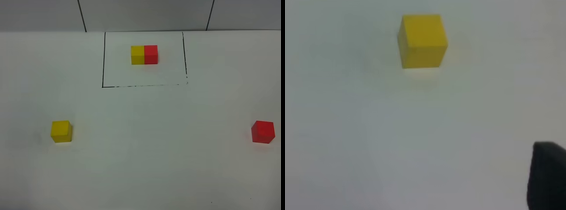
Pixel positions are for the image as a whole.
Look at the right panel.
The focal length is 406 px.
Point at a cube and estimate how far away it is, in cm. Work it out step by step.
Location: (422, 41)
Opposite edges: (422, 15), (422, 68)
Apparent size = 68 - 15 = 53 px
True size ~ 5.2 cm
Depth = focal length * true size / apparent size = 406 * 5.2 / 53 = 39.8 cm
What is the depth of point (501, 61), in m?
0.416
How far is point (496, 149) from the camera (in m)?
0.357
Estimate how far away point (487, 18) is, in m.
0.450
